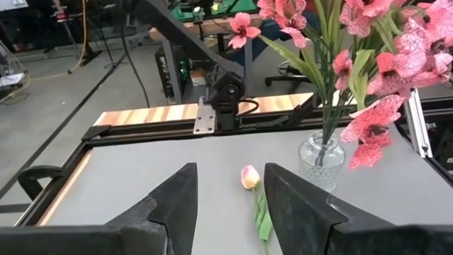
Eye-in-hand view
Looking down the gripper's axis, the fingertips are behind the pink-and-peach tulip bud by 297 millimeters.
Lining the jaws up with the pink-and-peach tulip bud requires a translation of 65 millimeters right and 173 millimeters down.
